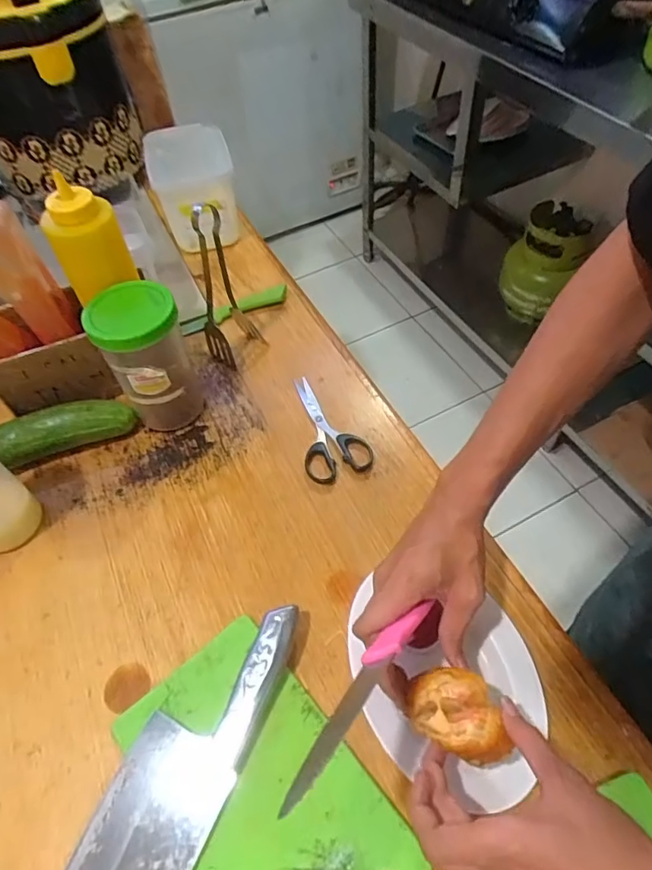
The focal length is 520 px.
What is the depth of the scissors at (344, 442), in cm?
60.1
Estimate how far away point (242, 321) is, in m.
0.595
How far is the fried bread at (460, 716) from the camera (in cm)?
36.3
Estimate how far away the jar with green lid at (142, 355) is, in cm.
56.5
